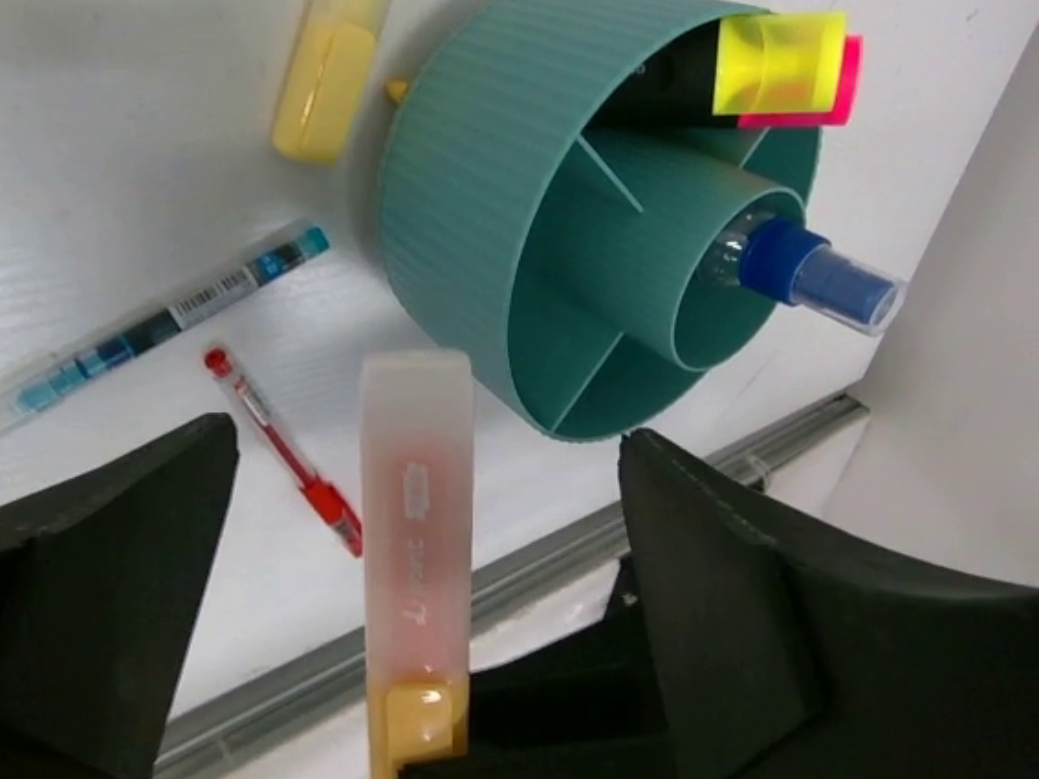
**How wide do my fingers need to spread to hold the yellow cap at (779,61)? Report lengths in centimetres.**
Around 3.3 cm.

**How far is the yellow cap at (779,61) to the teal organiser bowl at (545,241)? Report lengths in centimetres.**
Around 8.8 cm.

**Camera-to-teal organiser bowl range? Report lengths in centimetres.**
Around 24.8 cm.

